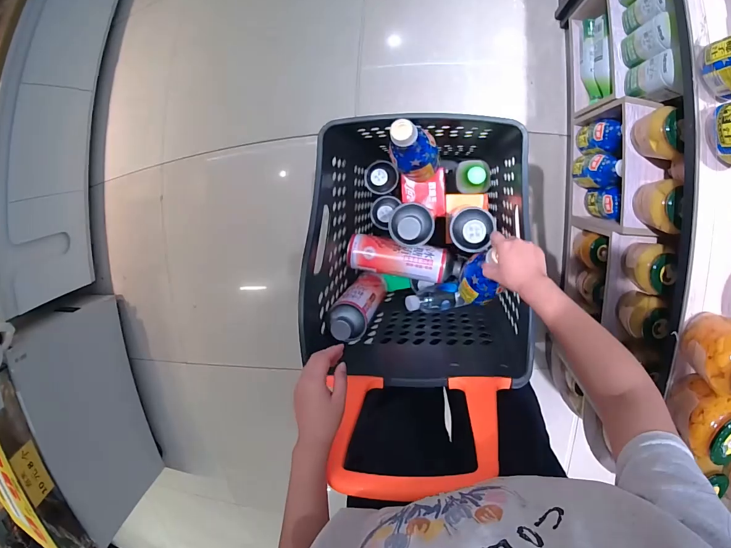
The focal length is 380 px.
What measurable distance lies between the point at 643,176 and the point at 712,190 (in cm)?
26.7

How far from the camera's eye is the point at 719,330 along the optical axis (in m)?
0.337

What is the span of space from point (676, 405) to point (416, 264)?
0.573 metres

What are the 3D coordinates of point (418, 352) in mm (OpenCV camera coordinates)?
(94, 142, 669)

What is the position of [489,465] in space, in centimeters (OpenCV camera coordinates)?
(14.6, 24.0, 41.2)

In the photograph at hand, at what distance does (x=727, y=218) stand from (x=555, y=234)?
0.729 meters

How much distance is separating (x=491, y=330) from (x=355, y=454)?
0.363 metres

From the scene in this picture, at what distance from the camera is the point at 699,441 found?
325mm

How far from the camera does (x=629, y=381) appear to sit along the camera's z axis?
297 mm

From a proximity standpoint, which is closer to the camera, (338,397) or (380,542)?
(380,542)

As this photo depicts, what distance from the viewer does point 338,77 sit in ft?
3.795

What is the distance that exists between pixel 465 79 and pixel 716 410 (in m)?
1.099

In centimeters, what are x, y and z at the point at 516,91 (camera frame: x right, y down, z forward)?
(43.2, -58.9, 102.7)

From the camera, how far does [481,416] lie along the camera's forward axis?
1.608 feet

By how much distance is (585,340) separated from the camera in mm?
361

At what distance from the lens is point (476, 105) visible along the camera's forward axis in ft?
3.446

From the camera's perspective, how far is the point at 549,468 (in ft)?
1.394

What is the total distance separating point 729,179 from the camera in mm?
347

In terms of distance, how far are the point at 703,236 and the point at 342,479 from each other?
1.958 feet

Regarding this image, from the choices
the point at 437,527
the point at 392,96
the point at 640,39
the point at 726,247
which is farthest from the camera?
the point at 392,96

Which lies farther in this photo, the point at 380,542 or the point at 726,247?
the point at 726,247

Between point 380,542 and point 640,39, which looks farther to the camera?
point 640,39

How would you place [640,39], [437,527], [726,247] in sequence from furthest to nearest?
[640,39], [726,247], [437,527]
